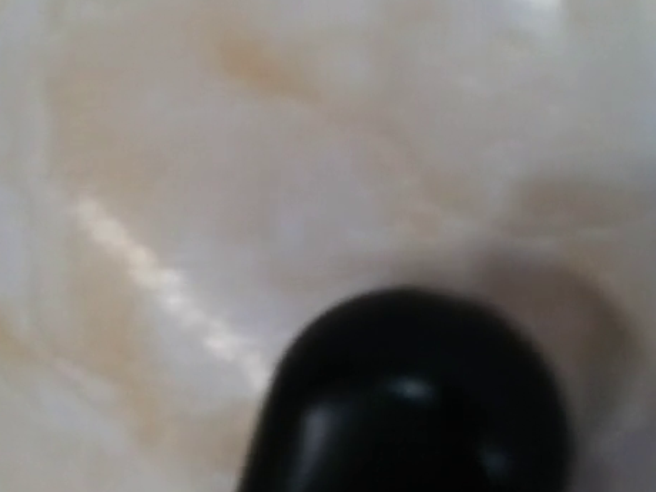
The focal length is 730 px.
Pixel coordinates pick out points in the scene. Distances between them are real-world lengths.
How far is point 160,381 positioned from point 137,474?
0.061 feet

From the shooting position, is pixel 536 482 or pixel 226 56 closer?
pixel 536 482

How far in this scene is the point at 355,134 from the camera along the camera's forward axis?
0.10m

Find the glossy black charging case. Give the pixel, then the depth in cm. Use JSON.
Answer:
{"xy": [404, 459], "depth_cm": 8.1}

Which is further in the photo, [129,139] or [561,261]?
[129,139]

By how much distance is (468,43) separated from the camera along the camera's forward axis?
0.09 metres

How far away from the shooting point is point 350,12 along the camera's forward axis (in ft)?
0.32

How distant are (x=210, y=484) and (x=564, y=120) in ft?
0.26

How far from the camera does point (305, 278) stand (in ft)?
0.34

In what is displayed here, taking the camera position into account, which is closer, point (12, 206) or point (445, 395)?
point (445, 395)

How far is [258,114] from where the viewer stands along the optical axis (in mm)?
105

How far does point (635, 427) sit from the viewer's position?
0.09 meters

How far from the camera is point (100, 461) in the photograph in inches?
4.82

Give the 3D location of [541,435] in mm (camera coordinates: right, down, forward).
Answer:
(25, 22, 82)

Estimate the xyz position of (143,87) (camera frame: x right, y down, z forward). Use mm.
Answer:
(-29, -25, 111)

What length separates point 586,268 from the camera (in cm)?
9.2

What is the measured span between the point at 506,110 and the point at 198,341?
0.190 feet
